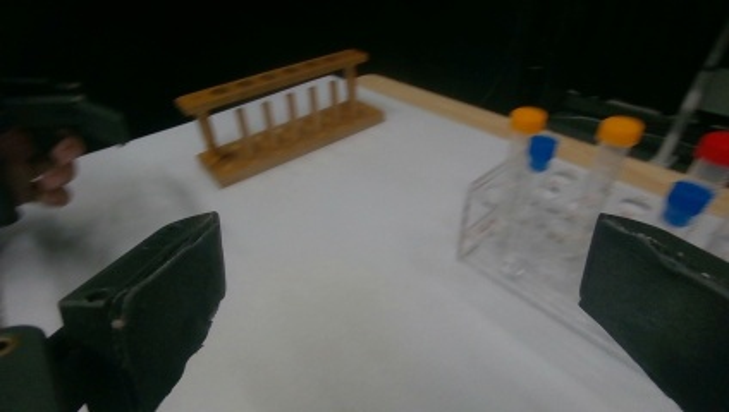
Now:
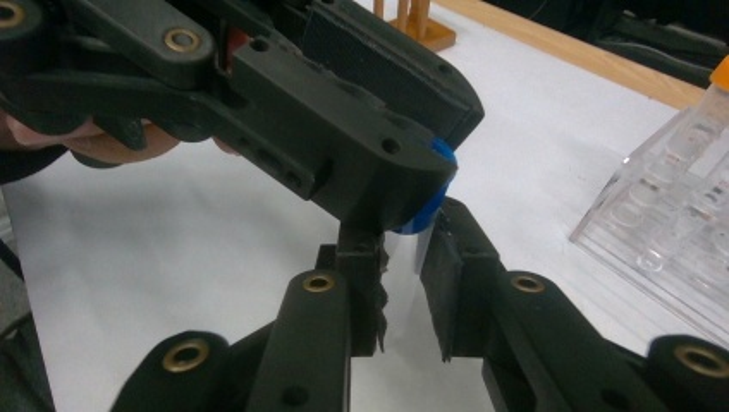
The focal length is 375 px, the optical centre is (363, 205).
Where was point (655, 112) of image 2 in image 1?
hidden
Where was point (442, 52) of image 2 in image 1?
[372, 127]
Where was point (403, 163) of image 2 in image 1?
moved
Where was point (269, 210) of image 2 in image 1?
hidden
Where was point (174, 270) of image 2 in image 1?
hidden
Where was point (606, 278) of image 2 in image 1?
[483, 286]
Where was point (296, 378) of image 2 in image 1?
on the gripper
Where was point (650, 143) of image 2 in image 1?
[491, 174]
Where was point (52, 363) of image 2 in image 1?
hidden
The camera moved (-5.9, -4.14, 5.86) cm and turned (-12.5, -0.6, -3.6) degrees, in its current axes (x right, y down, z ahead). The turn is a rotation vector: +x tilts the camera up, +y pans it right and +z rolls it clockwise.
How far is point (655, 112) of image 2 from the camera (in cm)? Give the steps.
In image 1: hidden, so can't triangulate
Depth by eye ≈ 34.0 cm
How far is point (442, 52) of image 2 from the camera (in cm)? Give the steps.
In image 1: (372, 127)
Lens distortion: small
Corrected for the turn = (372, 127) rotated by (12.5, 0.6, 3.6) degrees = (385, 37)
Parallax in x = 385 - 442 = -57 px
Pixels from centre = 385 - 363 = 22 px
Depth = (focal length × move right - pixels from centre × move ahead) / parallax = (375 × (-5.9) - 22 × 5.86) / (-57) = (-2212.5 - 128.92) / (-57) = -2341.42 / (-57) = 41.1 cm
